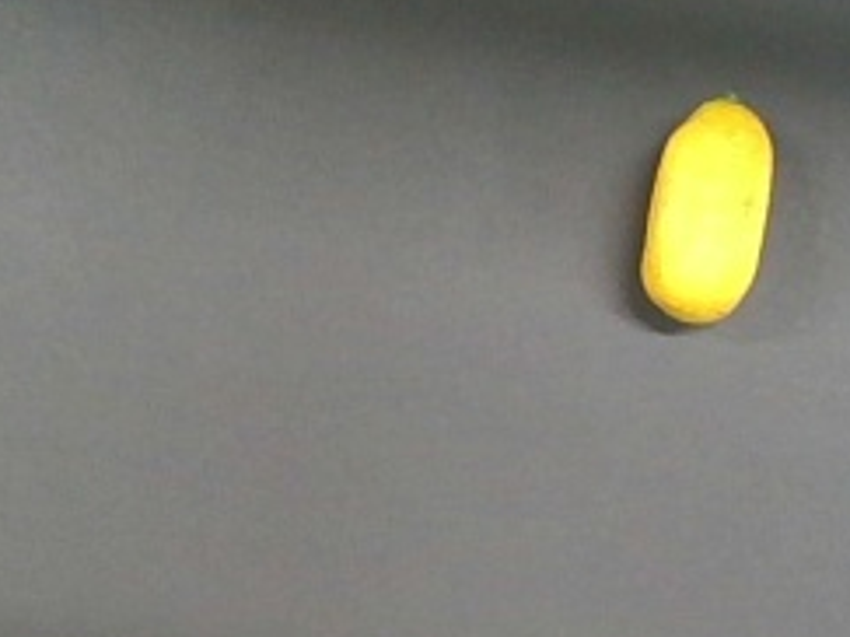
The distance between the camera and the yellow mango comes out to 51 centimetres.
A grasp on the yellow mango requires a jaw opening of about 4 centimetres.
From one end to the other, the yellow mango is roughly 8 centimetres.
